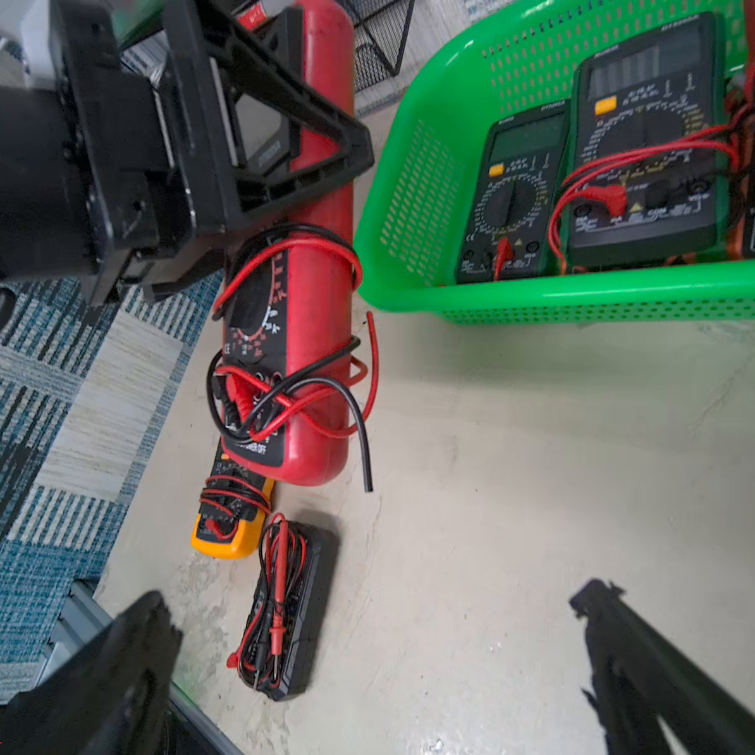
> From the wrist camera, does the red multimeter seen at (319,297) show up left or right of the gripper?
left
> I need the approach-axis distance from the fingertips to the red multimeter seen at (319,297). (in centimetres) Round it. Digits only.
9
